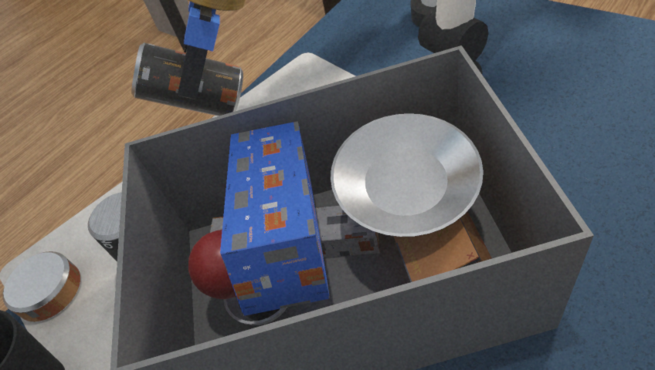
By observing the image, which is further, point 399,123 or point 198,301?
point 198,301

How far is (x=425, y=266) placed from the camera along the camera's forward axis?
49.2cm

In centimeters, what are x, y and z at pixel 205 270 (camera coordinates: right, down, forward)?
(-11.8, 8.3, 49.5)

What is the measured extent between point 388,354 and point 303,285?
11.6 cm

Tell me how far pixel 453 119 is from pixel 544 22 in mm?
325

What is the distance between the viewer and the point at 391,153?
1.810ft

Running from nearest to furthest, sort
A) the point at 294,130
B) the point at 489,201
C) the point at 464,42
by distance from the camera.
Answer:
the point at 294,130 → the point at 489,201 → the point at 464,42

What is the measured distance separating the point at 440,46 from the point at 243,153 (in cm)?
31.7

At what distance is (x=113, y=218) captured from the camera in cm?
55.3

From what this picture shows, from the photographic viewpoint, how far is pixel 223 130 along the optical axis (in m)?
0.564

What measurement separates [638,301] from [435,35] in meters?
0.393

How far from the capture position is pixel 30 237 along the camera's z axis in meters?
1.765

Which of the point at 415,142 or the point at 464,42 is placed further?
the point at 464,42

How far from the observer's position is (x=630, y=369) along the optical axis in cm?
47.9

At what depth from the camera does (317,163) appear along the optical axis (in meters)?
0.634

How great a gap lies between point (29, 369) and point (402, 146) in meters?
0.447

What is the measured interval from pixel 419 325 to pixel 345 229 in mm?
175

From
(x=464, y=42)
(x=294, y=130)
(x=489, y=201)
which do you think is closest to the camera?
(x=294, y=130)

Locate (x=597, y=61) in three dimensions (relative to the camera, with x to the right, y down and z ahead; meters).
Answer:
(0.392, -0.180, 0.743)

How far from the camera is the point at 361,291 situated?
0.576 meters

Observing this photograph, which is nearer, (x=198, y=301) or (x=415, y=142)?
(x=415, y=142)

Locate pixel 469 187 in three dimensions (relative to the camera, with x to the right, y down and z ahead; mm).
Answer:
(138, 3, 497)

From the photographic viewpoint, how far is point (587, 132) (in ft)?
2.180
